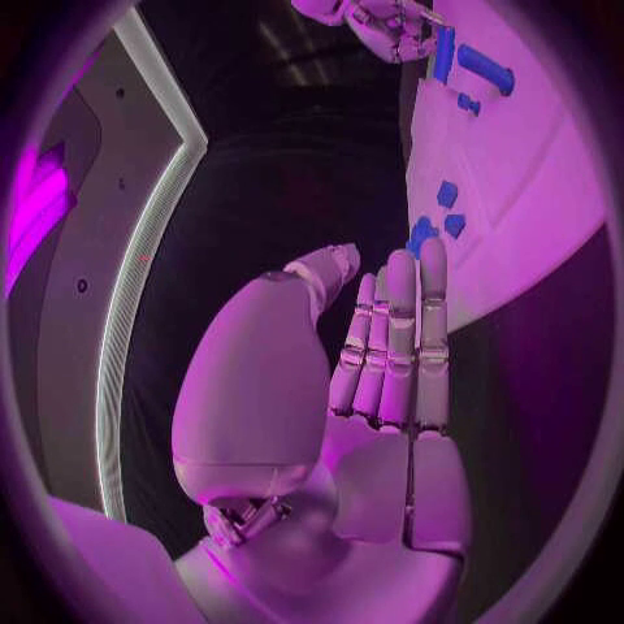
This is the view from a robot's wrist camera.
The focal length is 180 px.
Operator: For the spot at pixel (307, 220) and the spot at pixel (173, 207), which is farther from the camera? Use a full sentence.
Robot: Between the spot at pixel (307, 220) and the spot at pixel (173, 207), the one lying at greater depth is the spot at pixel (173, 207).
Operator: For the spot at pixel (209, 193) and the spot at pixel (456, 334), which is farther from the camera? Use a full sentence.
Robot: Between the spot at pixel (209, 193) and the spot at pixel (456, 334), the one lying at greater depth is the spot at pixel (209, 193).
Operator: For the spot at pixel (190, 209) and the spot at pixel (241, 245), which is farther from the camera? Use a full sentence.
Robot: Between the spot at pixel (190, 209) and the spot at pixel (241, 245), the one lying at greater depth is the spot at pixel (190, 209).
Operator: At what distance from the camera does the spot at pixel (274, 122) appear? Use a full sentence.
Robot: The distance between the lens and the spot at pixel (274, 122) is 1.24m.
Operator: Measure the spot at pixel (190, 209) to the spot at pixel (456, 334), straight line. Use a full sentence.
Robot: The straight-line distance between the spot at pixel (190, 209) and the spot at pixel (456, 334) is 1.81m.
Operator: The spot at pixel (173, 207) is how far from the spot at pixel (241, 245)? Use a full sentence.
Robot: The actual distance between the spot at pixel (241, 245) and the spot at pixel (173, 207) is close to 1.29m.
